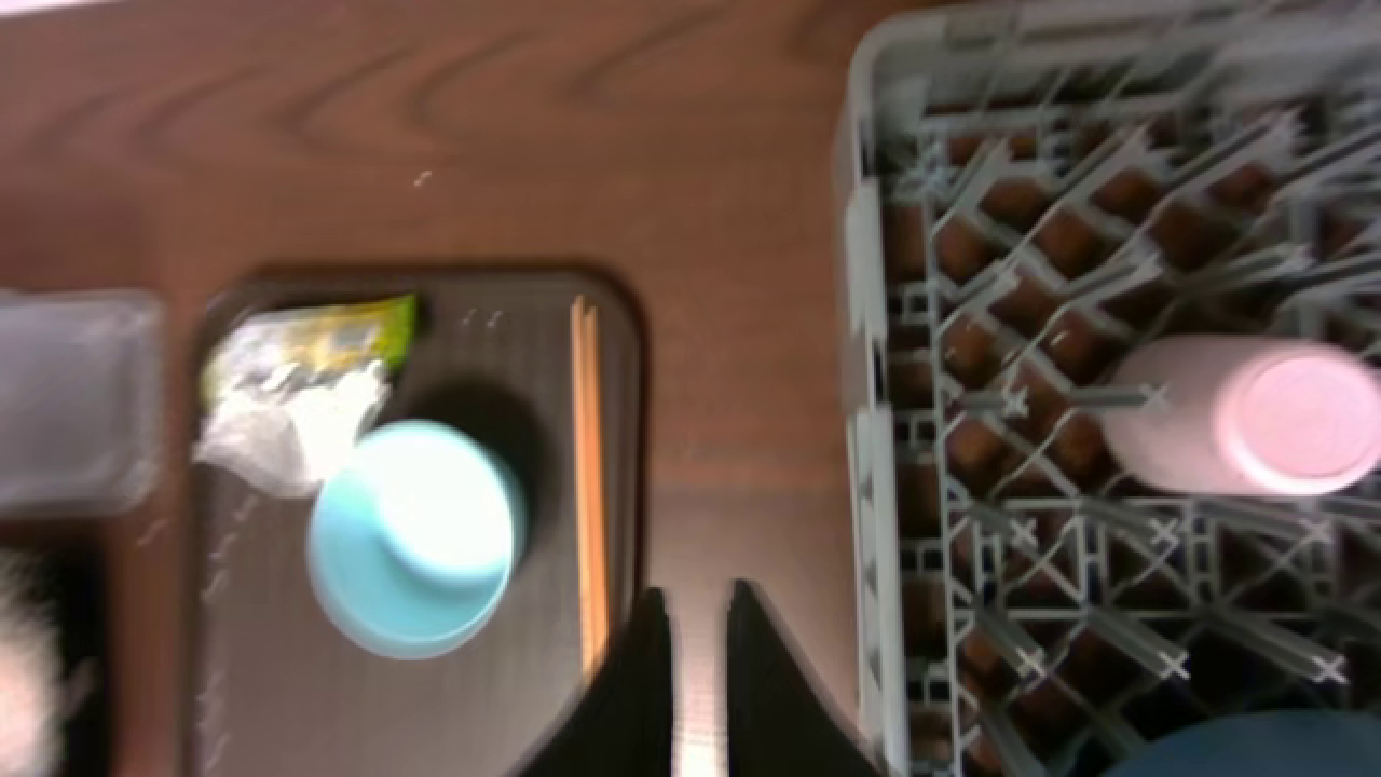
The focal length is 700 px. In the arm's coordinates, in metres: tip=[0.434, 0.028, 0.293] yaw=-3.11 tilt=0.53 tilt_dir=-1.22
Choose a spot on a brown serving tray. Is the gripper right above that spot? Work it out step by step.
Brown serving tray: at (305, 709)
Going straight down, the gripper lands at: (784, 487)
Error right in the picture ~ -0.297 m
Error up in the picture ~ -0.145 m
Picture right, in the arm's axes = (cos(yaw), sin(yaw)) = (cos(-3.11), sin(-3.11)) = (-1.000, -0.032)
Picture up, in the arm's axes = (-sin(yaw), cos(yaw)) = (0.032, -1.000)
Move = error right * picture right + error up * picture up = -0.297 * (-1.000, -0.032) + (-0.145) * (0.032, -1.000) = (0.292, 0.155) m
Target = tip + move = (0.434, 0.028) + (0.292, 0.155) = (0.726, 0.183) m
Length of the move = sqrt(0.292**2 + 0.155**2) = 0.331 m
Lined up (within 0.02 m)? 0.331 >= 0.02, so no
